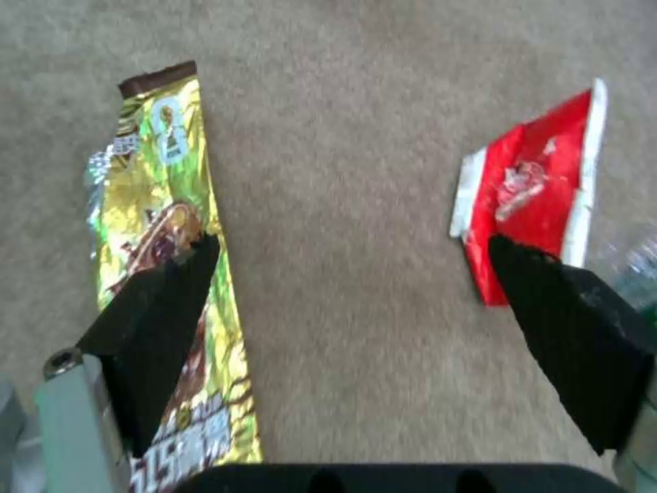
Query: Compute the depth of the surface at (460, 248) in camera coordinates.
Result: The surface at (460, 248) sits about 277 mm away.
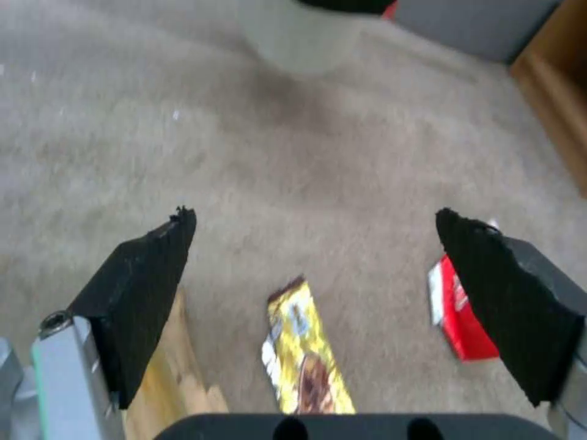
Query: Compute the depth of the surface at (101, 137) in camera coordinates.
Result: The surface at (101, 137) sits about 384 mm away.
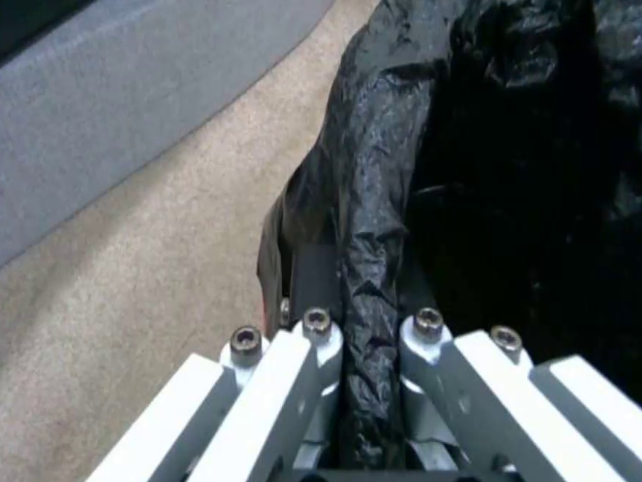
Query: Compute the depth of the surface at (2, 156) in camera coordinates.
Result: The surface at (2, 156) sits about 342 mm away.
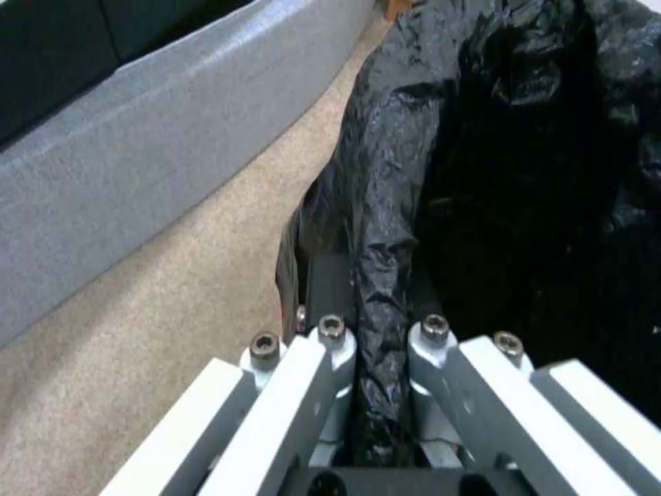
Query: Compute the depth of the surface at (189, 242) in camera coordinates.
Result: The surface at (189, 242) sits about 508 mm away.
